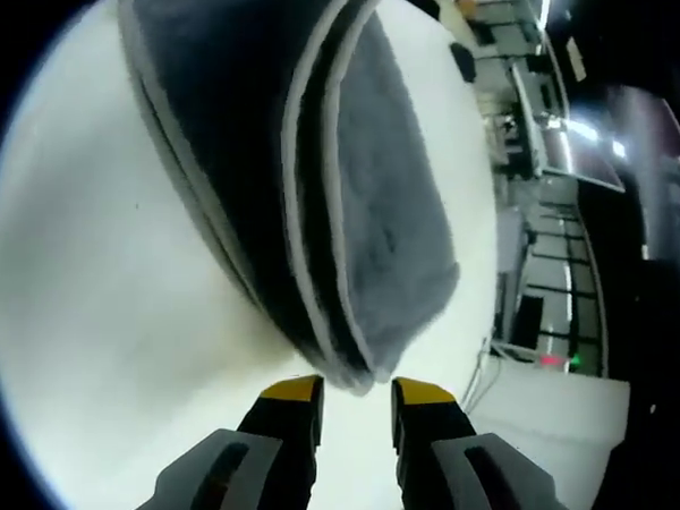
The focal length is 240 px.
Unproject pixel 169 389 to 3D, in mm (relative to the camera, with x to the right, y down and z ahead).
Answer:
(-81, 61, 78)

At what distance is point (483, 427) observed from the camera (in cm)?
163.9

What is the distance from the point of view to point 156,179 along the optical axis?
7.4 centimetres

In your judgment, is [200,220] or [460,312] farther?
[460,312]

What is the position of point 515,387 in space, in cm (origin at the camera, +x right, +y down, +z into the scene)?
(191.8, 143.0, 180.9)

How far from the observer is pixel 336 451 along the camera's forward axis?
0.166 metres

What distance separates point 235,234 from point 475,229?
16.42 inches

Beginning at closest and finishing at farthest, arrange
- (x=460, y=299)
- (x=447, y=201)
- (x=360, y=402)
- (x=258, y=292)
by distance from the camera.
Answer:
(x=258, y=292) → (x=360, y=402) → (x=447, y=201) → (x=460, y=299)

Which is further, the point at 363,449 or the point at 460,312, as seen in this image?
the point at 460,312

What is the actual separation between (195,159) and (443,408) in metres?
0.139

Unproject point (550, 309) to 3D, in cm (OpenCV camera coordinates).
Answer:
(335.9, 83.3, 266.5)

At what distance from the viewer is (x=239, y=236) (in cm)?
9.9

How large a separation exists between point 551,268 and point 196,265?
16.543 ft

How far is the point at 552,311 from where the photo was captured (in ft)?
8.606

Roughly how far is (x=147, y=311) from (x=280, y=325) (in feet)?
0.225

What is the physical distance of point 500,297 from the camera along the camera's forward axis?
194.1 cm

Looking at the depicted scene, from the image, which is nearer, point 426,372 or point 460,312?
point 426,372

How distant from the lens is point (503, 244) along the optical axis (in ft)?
6.265

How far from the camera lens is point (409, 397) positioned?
8.2cm

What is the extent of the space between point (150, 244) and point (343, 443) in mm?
221

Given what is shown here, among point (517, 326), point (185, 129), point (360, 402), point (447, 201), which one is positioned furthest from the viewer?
point (517, 326)

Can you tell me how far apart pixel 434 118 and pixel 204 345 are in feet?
1.036

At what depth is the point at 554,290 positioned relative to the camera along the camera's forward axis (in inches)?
111.56
